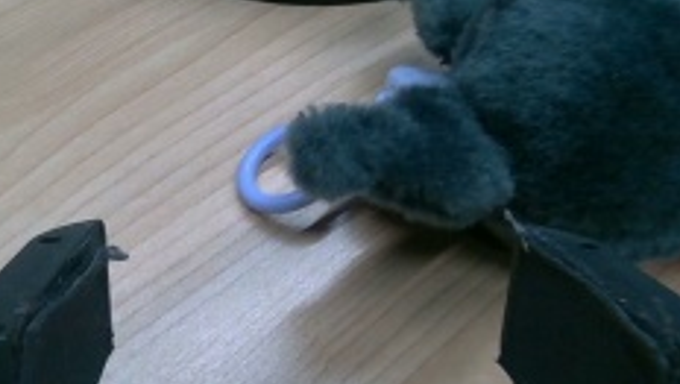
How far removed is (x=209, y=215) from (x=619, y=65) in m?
0.090

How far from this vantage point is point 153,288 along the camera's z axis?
0.448ft

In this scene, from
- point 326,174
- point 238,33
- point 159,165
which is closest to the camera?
point 326,174

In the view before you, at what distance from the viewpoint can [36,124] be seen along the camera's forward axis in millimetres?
166

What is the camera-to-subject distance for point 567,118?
0.119 metres

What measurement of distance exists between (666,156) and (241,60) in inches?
4.52

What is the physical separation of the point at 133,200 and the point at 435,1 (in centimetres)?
8.8

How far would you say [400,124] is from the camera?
11.9 centimetres

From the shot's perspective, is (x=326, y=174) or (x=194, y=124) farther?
(x=194, y=124)

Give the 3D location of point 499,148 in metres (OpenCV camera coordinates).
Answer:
(0.029, -0.008, 0.123)

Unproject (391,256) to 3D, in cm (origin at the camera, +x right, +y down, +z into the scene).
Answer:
(1.1, 1.5, 14.8)

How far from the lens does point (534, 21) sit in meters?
0.129

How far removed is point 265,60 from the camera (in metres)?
0.190

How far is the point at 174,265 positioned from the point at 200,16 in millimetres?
95

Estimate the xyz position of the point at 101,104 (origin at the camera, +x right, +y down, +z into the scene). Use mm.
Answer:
(-67, -25, 173)

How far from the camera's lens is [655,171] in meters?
0.120

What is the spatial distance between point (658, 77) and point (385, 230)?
2.44 inches

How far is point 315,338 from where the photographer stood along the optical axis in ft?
0.436

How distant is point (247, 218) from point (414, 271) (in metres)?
0.041

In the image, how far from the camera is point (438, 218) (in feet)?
0.392

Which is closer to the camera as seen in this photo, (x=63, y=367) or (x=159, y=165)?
(x=63, y=367)

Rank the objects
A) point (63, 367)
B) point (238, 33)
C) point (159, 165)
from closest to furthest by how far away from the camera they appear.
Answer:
point (63, 367) < point (159, 165) < point (238, 33)

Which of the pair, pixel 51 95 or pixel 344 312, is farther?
pixel 51 95
